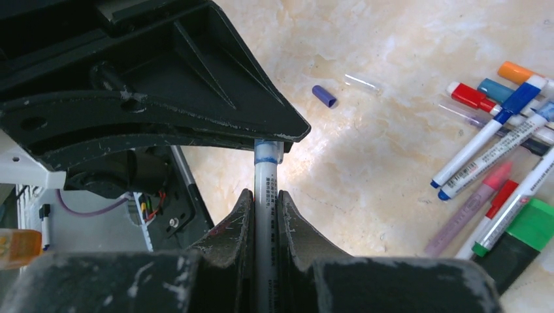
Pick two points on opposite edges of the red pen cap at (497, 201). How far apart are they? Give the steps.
Real size ≈ 3.3 cm
Endpoints: (486, 216), (513, 181)
Apparent size = √((513 - 486)² + (216 - 181)²) = 44 px
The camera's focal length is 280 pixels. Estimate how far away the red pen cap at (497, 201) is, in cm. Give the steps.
Depth = focal length · real size / apparent size = 280 · 3.3 / 44 = 21.0 cm
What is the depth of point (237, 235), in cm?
8.8
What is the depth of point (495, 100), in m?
0.235
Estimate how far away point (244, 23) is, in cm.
42.8
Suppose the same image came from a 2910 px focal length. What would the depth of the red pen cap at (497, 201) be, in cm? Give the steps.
Depth = focal length · real size / apparent size = 2910 · 3.3 / 44 = 218.2 cm
